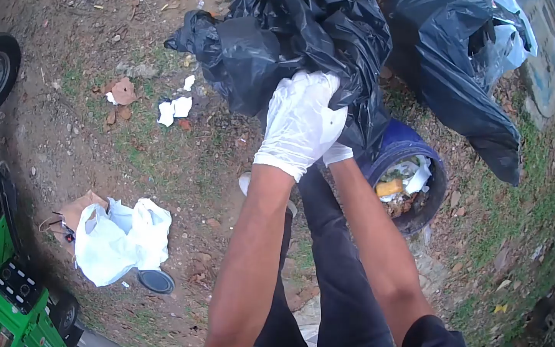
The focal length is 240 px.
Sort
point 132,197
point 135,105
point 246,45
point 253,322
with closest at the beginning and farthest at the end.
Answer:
1. point 246,45
2. point 253,322
3. point 135,105
4. point 132,197

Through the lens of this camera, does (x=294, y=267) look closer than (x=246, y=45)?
No

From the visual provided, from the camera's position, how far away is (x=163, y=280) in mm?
1331

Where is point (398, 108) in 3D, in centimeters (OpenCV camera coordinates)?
(54.4, -30.3, 93.5)

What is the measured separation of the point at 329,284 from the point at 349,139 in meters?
0.37

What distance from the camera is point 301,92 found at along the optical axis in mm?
247

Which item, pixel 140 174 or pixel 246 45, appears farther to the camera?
pixel 140 174

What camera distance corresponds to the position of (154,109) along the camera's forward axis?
87.8 centimetres

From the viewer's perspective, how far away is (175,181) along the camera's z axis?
1.03m

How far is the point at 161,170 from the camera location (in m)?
1.00

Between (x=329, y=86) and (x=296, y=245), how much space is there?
1.09 meters

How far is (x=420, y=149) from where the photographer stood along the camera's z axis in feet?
1.62

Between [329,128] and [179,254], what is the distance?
1.31 metres

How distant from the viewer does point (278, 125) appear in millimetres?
262

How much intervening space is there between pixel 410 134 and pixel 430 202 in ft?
0.70

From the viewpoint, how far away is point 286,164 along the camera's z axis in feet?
0.82

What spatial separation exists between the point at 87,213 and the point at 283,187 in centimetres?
92.1

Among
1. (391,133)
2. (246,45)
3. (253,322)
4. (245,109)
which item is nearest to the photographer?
(246,45)

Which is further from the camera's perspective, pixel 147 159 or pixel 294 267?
pixel 294 267

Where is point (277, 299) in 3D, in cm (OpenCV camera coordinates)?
(0.3, 33.7, 56.8)

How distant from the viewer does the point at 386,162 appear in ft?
1.69

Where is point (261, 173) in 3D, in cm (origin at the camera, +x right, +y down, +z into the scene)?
(-1.7, 0.0, 26.2)

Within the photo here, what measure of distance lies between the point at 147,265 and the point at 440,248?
1.89 meters
